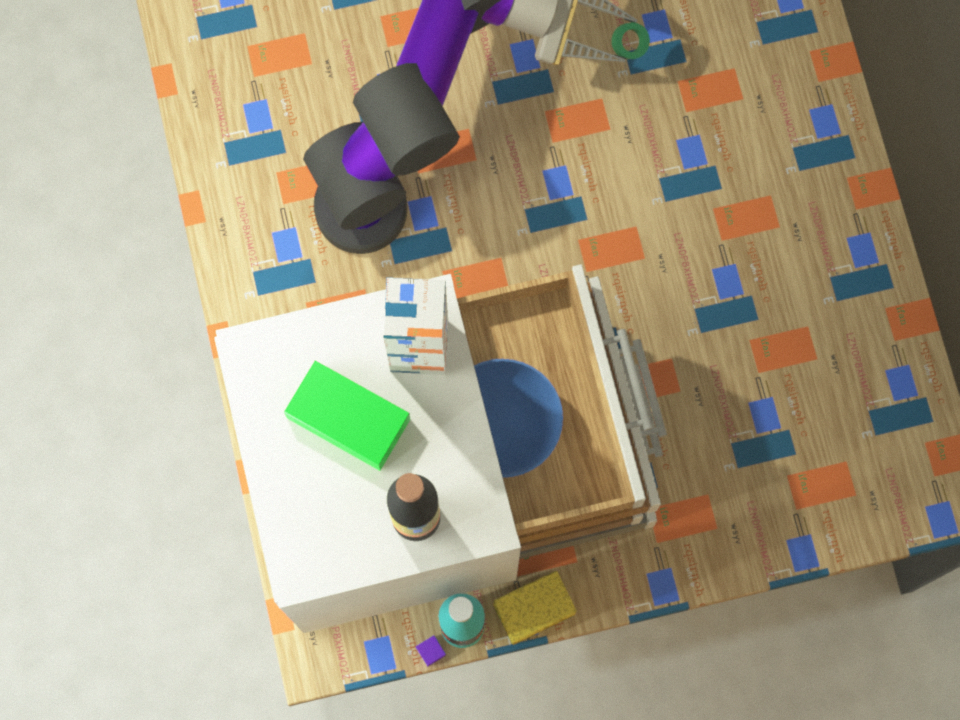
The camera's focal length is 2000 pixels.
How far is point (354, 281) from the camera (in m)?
2.864
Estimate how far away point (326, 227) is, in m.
2.846
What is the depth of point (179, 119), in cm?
291.9
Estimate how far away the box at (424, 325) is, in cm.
228.1
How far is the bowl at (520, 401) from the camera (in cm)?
251.4
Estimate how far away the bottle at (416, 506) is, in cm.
228.0
